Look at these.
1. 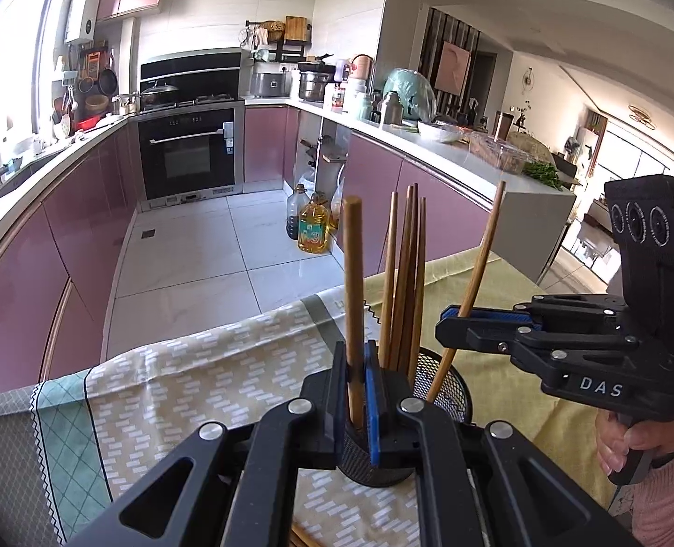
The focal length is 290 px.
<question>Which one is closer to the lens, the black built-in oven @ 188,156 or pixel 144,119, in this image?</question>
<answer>pixel 144,119</answer>
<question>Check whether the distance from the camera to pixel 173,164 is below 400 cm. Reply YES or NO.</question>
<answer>YES</answer>
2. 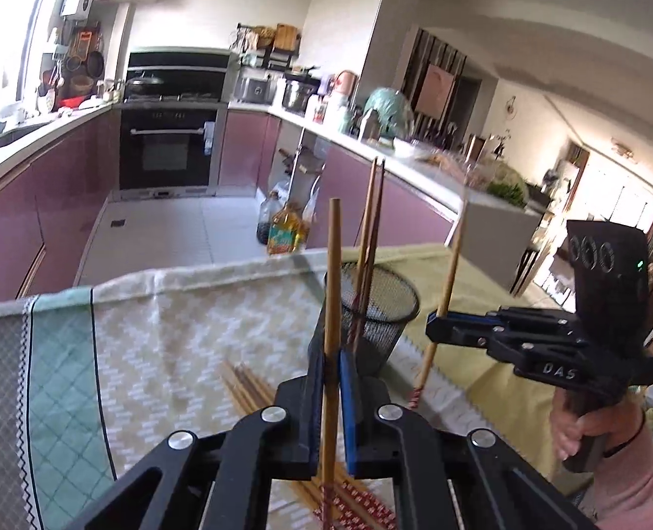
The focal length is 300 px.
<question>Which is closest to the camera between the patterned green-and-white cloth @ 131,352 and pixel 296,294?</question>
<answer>the patterned green-and-white cloth @ 131,352</answer>
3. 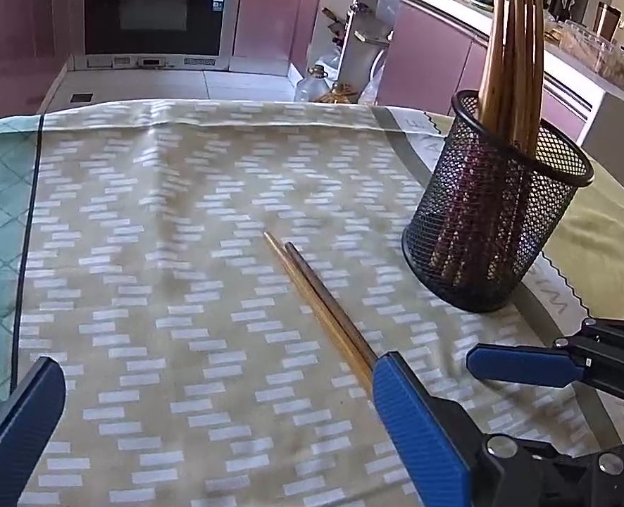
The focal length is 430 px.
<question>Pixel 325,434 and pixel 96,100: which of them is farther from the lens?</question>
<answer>pixel 96,100</answer>
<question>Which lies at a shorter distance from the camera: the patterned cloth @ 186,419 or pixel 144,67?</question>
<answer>the patterned cloth @ 186,419</answer>
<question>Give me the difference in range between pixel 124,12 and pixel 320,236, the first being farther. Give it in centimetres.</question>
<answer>160 cm</answer>
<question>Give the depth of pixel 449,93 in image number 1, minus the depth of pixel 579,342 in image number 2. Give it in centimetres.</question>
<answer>284 cm</answer>
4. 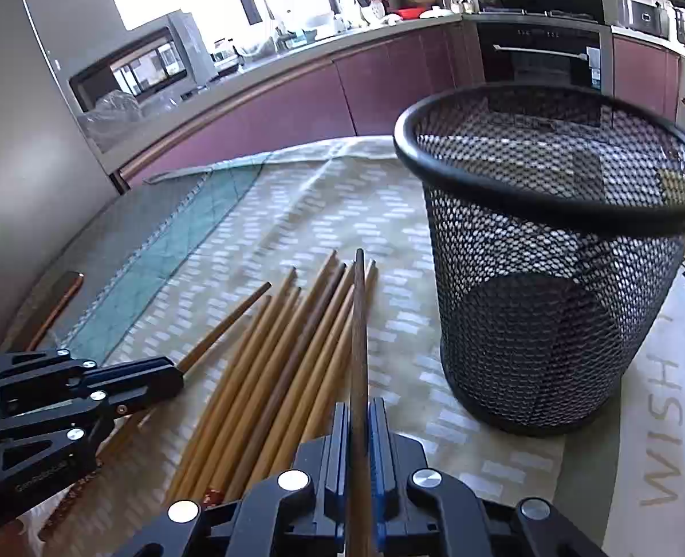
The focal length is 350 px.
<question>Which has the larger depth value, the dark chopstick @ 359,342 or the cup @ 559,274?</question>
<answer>the dark chopstick</answer>
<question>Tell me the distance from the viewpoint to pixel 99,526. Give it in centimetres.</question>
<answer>12 cm</answer>
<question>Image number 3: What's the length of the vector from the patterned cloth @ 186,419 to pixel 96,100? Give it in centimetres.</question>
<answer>202 cm</answer>
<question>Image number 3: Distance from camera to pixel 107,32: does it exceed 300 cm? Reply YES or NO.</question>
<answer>NO</answer>
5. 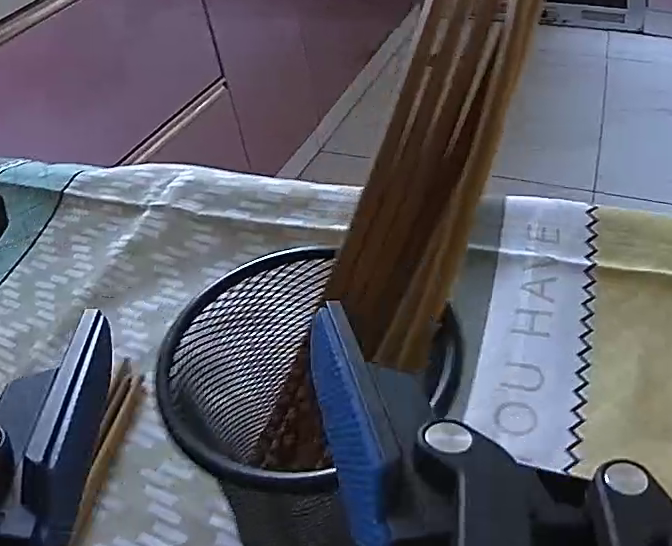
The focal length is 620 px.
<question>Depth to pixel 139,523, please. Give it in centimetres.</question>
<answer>24 cm</answer>
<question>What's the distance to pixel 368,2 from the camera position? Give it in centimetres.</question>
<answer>184 cm</answer>
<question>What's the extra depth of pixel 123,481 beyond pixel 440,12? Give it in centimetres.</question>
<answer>9 cm</answer>
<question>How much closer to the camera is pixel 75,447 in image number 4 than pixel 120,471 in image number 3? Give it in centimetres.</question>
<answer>4 cm</answer>
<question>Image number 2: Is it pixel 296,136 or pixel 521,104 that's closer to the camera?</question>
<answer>pixel 296,136</answer>
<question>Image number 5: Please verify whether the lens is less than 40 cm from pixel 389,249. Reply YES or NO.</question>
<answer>YES</answer>
